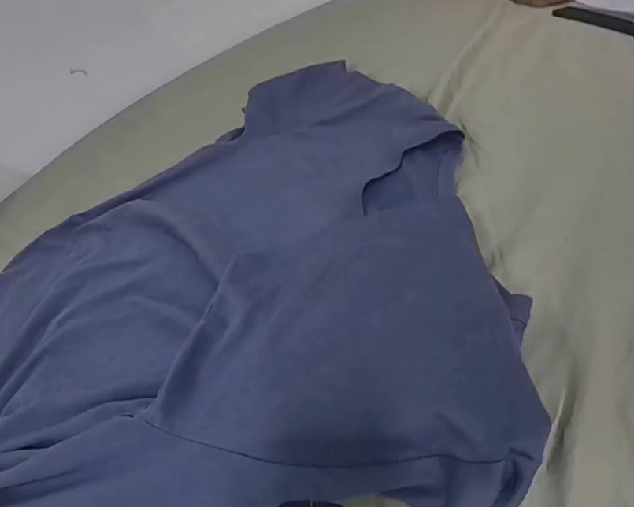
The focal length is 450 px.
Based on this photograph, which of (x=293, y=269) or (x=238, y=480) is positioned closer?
(x=238, y=480)

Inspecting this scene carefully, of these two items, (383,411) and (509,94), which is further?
(509,94)

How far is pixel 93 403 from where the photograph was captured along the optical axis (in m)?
0.285

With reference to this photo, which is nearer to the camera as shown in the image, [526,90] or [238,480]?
[238,480]

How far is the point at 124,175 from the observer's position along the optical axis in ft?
2.190

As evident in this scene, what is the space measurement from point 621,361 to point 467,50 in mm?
426

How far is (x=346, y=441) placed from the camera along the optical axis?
0.193 m

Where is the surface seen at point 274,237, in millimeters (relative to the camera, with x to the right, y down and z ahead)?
(-33, -13, 348)

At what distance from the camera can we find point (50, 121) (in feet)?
3.749

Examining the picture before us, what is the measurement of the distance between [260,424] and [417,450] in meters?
0.082

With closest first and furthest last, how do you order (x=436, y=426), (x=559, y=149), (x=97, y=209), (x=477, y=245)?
(x=436, y=426) < (x=477, y=245) < (x=559, y=149) < (x=97, y=209)

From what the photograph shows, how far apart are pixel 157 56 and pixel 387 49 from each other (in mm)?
762

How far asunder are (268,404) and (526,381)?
12.9 cm

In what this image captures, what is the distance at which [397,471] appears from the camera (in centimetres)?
17.7

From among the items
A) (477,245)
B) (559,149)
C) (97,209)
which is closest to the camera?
(477,245)

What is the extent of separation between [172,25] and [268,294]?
1.044 meters

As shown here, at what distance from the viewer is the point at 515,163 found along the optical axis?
314mm

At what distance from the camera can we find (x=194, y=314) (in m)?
0.318

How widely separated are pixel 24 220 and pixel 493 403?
3.198ft

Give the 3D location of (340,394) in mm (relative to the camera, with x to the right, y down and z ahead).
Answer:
(12, 68, 211)

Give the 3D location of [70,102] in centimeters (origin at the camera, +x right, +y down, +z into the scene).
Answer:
(-69.2, -45.3, 112.3)

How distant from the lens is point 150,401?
0.865 ft

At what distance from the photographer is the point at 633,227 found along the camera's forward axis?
0.231 m
